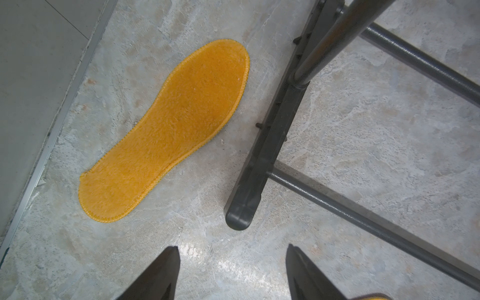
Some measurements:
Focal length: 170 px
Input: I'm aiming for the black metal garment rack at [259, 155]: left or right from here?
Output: right
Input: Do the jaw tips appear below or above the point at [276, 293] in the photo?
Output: above
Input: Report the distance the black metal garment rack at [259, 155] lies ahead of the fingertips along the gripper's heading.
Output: 9.1 centimetres
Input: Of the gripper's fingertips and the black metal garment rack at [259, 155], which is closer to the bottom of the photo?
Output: the gripper's fingertips
